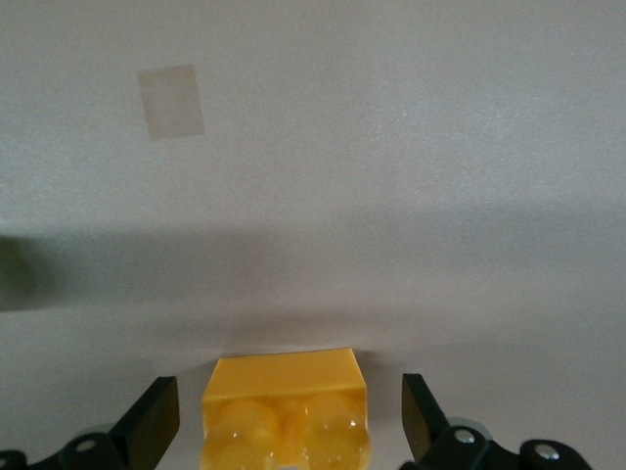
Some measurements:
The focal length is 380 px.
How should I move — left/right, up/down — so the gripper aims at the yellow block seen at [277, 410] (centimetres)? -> left: 0.4 cm; down: 0.1 cm
